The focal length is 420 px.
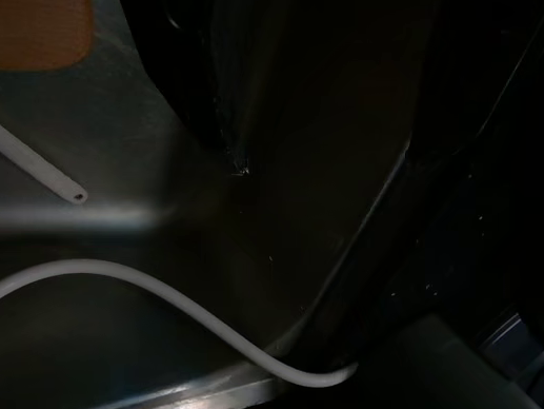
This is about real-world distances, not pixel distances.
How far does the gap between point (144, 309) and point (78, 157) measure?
140mm

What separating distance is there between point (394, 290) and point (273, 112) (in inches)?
7.01

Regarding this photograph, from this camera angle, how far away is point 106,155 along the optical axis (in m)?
0.370

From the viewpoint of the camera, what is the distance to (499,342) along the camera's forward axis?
35.4cm

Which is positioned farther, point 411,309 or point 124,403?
point 411,309

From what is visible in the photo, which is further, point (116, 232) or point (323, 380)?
point (116, 232)

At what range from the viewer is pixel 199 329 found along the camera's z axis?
0.343 m

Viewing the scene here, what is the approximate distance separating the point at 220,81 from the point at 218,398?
29.4 centimetres

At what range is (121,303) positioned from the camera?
0.336m

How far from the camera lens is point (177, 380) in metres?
0.304

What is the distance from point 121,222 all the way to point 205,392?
181mm

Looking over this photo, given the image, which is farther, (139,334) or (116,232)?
(116,232)

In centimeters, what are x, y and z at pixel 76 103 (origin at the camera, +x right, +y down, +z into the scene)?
(-15.4, -7.9, 33.6)

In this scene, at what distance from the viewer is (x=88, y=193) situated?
1.240ft

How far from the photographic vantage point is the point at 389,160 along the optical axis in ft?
0.893

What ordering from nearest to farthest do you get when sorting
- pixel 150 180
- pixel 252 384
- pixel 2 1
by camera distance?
1. pixel 2 1
2. pixel 252 384
3. pixel 150 180

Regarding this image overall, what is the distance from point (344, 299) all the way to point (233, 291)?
0.322 feet

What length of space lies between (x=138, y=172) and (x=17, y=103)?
4.28 inches

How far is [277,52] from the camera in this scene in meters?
0.347

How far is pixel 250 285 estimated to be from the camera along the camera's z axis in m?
0.356

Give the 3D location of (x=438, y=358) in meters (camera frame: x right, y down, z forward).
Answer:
(0.133, 0.123, 0.323)

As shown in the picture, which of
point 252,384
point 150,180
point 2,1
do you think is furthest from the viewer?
point 150,180

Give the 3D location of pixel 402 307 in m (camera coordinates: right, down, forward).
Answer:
(0.104, 0.082, 0.327)
